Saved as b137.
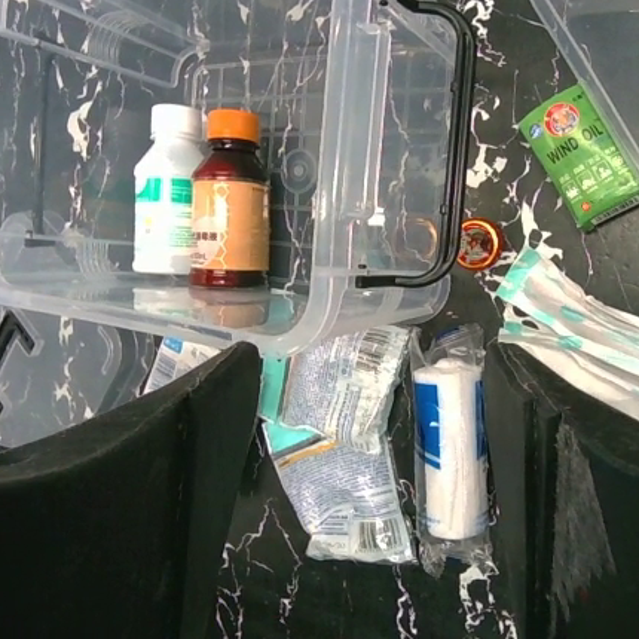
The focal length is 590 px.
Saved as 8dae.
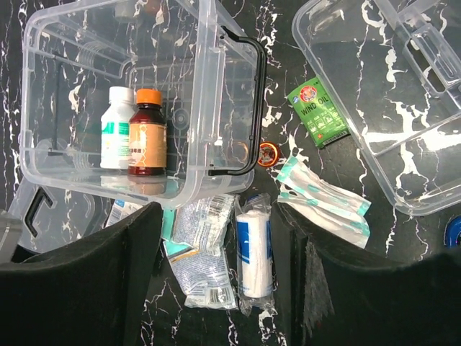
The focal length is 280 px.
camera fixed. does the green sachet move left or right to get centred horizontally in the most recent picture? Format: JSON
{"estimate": "left"}
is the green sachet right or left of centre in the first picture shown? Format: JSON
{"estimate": "right"}
